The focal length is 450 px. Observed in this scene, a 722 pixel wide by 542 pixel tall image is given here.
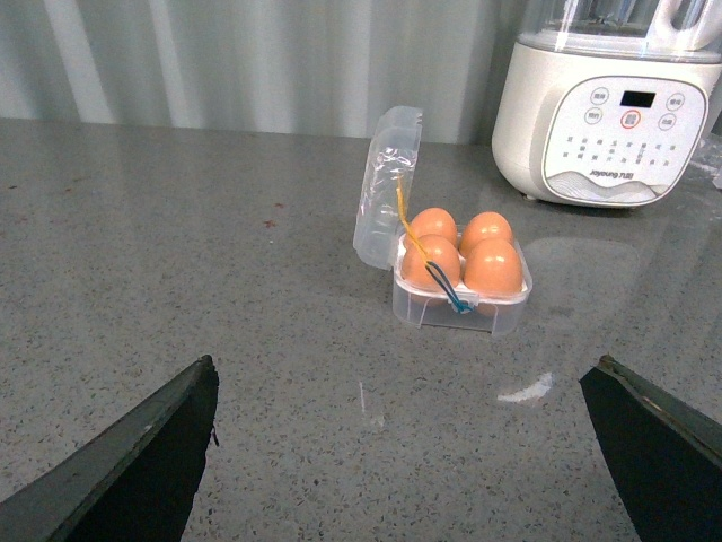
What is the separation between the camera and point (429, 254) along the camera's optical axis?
0.31 m

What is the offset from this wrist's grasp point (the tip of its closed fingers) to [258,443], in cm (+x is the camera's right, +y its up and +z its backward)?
(-6.3, -6.7, -14.0)

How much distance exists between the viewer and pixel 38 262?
1.247 ft

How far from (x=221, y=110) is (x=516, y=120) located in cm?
47.3

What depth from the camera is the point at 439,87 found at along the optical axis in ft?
2.31

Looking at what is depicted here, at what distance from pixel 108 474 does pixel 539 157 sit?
1.673ft

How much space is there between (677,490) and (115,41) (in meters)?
0.84

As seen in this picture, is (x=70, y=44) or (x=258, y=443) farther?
(x=70, y=44)

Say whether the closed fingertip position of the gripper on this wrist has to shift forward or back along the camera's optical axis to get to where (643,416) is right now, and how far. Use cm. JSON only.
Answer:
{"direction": "back", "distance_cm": 1.9}

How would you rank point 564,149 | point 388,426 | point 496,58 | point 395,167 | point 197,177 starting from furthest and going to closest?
point 496,58, point 197,177, point 564,149, point 395,167, point 388,426

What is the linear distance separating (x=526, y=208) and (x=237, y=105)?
48.7cm

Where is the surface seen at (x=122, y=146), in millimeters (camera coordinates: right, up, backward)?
(-349, 194, -657)

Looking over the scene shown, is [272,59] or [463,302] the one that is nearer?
[463,302]

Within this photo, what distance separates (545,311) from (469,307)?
8.5cm

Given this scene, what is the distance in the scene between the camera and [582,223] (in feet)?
1.64

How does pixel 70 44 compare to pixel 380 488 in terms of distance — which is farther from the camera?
pixel 70 44

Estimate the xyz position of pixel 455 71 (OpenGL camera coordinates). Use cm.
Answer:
(14.7, 31.9, -69.2)

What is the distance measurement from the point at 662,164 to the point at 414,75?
38.1 centimetres

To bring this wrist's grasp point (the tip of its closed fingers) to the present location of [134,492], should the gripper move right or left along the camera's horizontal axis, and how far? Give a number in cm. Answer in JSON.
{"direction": "left", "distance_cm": 4.4}

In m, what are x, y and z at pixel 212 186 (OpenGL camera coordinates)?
(-0.176, 0.110, -0.538)

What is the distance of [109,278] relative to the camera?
365mm

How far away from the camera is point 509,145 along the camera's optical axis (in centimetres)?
53.2

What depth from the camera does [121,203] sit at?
1.592ft

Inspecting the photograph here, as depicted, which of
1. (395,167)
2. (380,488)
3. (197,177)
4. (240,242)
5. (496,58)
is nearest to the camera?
(380,488)

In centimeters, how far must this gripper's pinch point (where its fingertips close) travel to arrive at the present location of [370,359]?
20.0

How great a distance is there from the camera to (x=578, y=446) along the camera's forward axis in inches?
9.77

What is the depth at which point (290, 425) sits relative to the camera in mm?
252
